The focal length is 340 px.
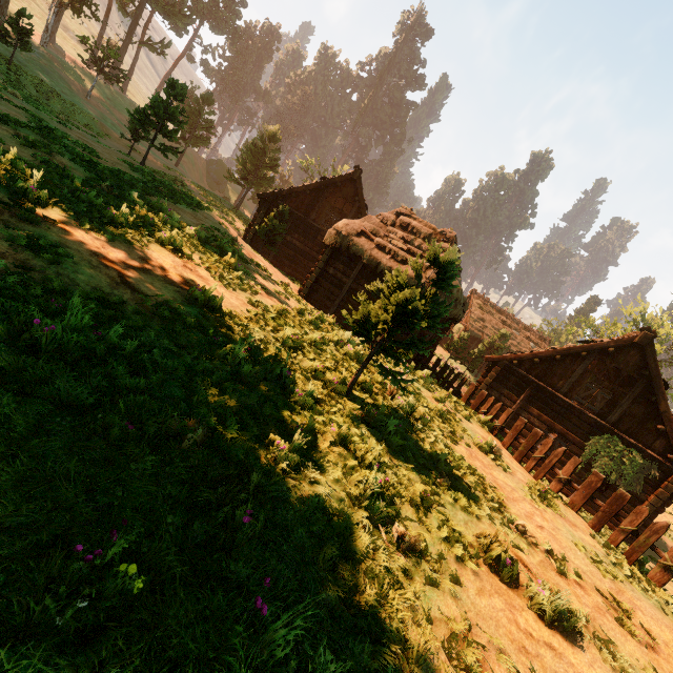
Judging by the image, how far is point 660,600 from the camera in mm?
6730

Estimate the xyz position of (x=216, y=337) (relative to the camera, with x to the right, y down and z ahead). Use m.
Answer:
(-2.15, 0.01, 6.02)

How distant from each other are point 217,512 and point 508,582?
4135mm

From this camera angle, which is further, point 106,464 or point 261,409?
point 261,409

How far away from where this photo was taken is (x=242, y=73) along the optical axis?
206ft

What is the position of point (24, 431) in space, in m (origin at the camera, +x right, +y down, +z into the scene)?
(-2.36, 0.72, 2.55)

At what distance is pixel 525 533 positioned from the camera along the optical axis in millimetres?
6062

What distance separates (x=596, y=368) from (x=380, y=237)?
2009cm

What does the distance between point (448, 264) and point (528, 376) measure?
13.0 metres

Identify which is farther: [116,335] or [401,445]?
[401,445]

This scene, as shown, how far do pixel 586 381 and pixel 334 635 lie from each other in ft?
57.5

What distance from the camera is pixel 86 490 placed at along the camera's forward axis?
8.20 ft

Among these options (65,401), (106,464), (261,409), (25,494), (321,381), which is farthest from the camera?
(321,381)

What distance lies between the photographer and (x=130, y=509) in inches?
100

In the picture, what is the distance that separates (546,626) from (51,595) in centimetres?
517

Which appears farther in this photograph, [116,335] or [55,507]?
[116,335]

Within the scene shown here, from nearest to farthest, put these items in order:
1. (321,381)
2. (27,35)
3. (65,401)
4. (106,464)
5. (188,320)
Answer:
(106,464)
(65,401)
(188,320)
(321,381)
(27,35)

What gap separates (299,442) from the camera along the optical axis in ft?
13.7

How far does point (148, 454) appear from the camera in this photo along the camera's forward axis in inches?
122

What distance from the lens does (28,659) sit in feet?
5.42

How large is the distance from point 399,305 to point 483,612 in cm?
437

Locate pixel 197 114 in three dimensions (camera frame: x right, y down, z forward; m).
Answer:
(-15.57, -24.85, 37.59)

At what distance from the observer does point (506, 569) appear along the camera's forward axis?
450 centimetres
